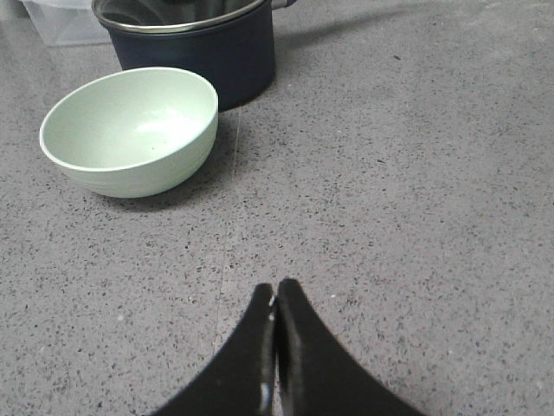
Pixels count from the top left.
Along the viewing direction, how far away is point (495, 294) in inches?
Answer: 10.2 inches
Quick one: depth of point (139, 399) in inches?
Answer: 9.1 inches
how far away is point (185, 358) from the camera in this shot
(Unit: inches)
Answer: 9.7 inches
Which is farther away in this picture, point (426, 209) or point (328, 384)?
Answer: point (426, 209)
I want the one farther from the camera, point (202, 322) or point (301, 216).
Answer: point (301, 216)
Find the distance between point (301, 216) and point (495, 294). (Unit: inches)
Answer: 5.2 inches
